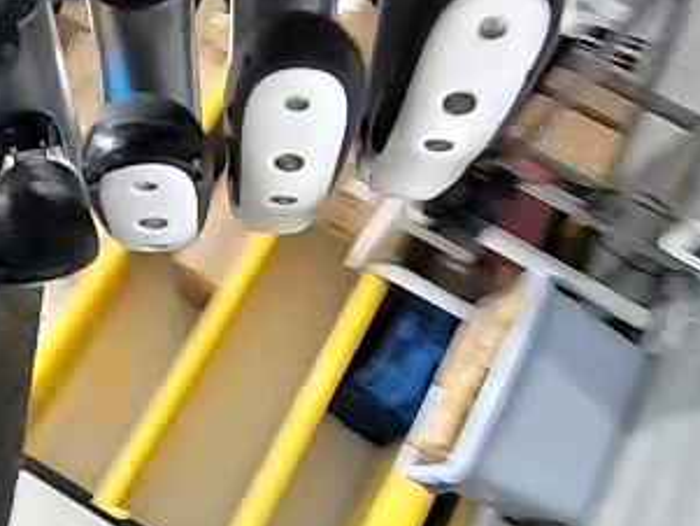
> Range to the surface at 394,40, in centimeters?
9.1
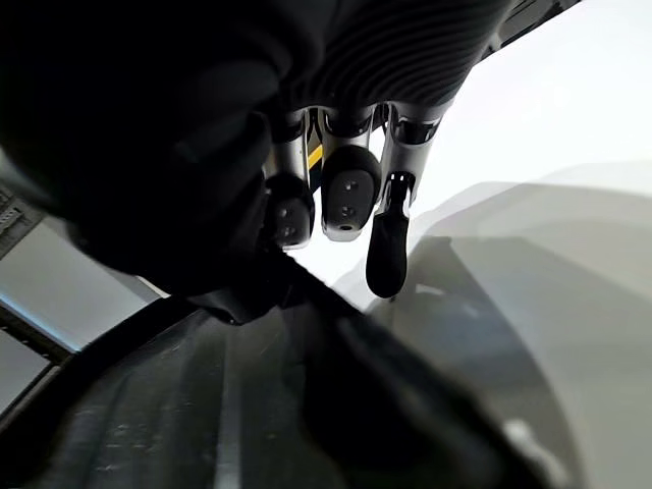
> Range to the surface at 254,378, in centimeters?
8.1
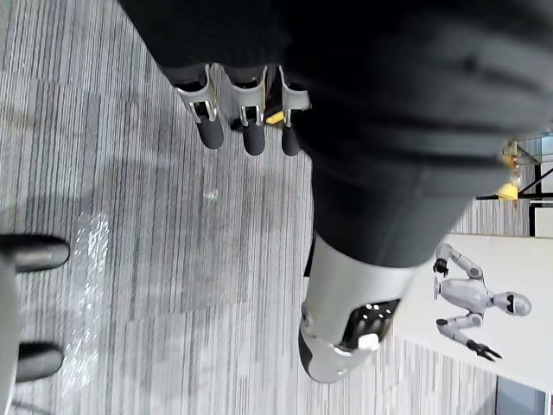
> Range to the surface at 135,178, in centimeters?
54.3
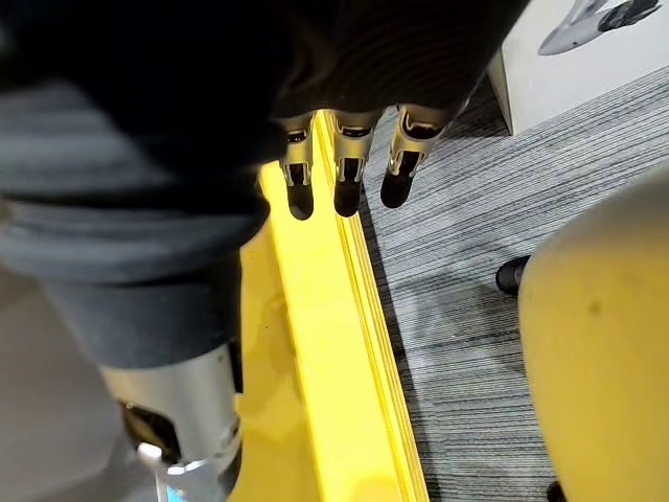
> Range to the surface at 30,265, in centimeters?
4.8
